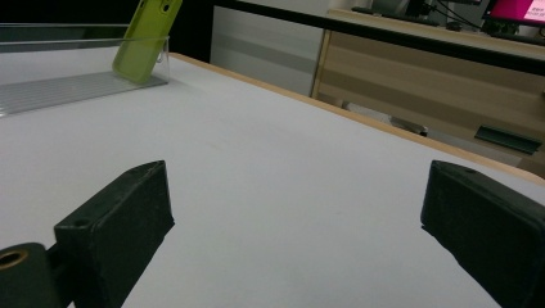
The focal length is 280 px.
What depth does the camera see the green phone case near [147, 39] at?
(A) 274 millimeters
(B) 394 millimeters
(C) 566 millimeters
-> (B) 394 millimeters
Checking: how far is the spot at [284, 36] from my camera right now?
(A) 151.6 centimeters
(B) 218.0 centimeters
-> (A) 151.6 centimeters
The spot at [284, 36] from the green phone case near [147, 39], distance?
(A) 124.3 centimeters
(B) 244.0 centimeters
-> (A) 124.3 centimeters
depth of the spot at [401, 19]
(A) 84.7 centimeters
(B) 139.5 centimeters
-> (B) 139.5 centimeters
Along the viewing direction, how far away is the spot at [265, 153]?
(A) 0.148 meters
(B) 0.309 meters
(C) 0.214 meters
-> (B) 0.309 meters
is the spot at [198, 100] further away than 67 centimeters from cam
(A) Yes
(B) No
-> (B) No
